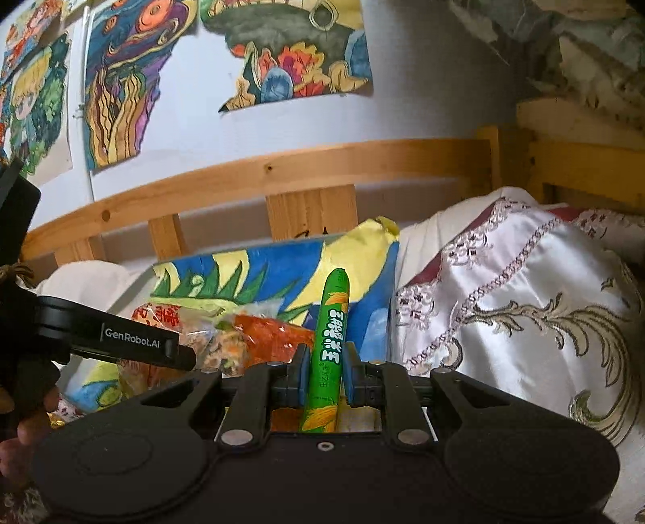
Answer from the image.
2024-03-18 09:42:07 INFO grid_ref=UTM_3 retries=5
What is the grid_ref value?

UTM_3

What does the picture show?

A black gripper holds a green and orange tube in front of snack packets, a colourful cloth and a shiny embroidered white fabric, with a wooden rail and bright artwork on the wall behind.

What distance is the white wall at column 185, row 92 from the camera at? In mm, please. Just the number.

383

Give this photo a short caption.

Gripper holding a green tube

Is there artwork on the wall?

Yes, several colourful pictures are on the wall.

